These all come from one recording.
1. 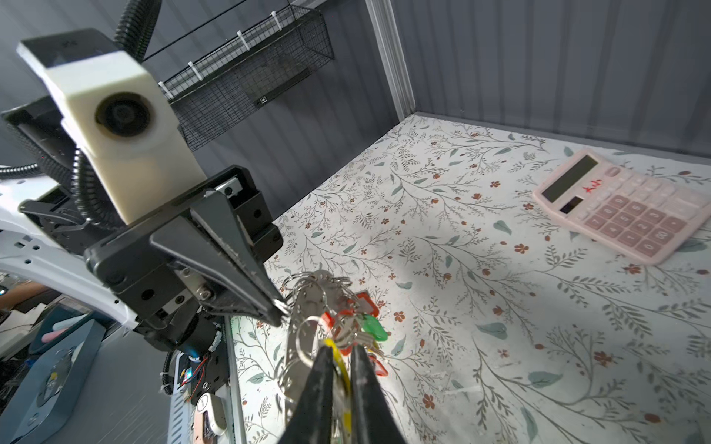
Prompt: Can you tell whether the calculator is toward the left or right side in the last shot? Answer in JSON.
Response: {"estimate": "right"}

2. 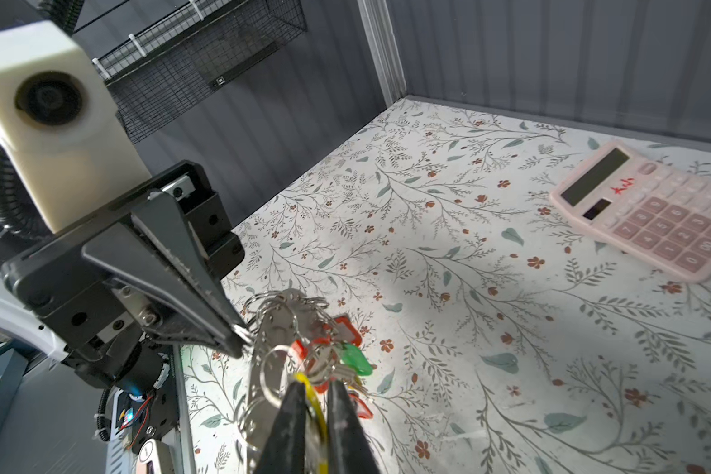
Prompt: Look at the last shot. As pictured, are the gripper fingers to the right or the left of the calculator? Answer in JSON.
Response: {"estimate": "left"}

